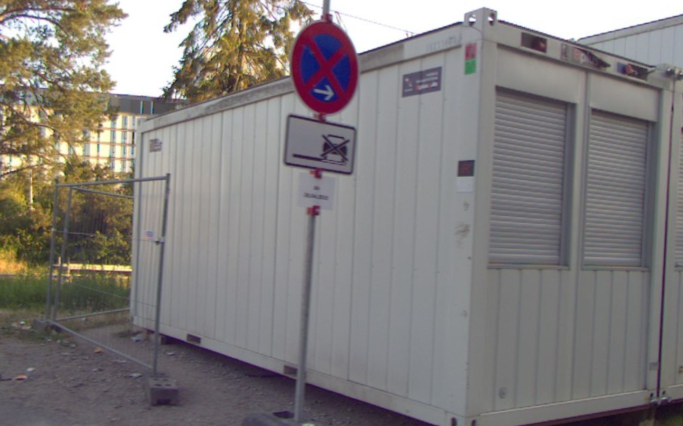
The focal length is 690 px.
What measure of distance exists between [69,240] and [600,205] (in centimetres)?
2092

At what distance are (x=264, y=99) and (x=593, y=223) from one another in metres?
3.01

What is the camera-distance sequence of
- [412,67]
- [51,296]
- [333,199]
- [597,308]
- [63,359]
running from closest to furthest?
[412,67] < [333,199] < [597,308] < [63,359] < [51,296]

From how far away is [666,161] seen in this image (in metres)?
6.56

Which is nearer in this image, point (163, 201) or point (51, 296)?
point (163, 201)

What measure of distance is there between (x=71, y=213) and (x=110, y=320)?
59.5 ft

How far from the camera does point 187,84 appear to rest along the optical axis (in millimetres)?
7026

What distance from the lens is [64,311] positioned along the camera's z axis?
990 centimetres

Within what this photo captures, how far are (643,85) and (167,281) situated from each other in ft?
15.5

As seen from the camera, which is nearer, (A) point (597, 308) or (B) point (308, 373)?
(B) point (308, 373)

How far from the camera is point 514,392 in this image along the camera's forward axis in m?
5.25

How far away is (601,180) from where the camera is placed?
19.5 feet

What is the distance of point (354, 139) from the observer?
16.2ft

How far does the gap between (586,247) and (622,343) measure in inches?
33.8

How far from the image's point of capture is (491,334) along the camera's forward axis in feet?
16.5

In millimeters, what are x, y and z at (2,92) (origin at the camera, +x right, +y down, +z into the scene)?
(-13708, -4714, 26600)

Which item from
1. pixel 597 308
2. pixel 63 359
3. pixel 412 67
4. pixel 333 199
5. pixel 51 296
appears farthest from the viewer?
pixel 51 296

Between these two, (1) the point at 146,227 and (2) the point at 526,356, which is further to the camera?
(1) the point at 146,227

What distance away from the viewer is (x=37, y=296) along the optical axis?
36.5 feet

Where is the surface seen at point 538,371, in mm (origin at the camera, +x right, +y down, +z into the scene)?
(1472, 1166, 5435)

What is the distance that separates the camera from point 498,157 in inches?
203

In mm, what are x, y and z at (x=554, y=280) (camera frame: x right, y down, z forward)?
(1603, 501, 5535)

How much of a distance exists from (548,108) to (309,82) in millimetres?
1807
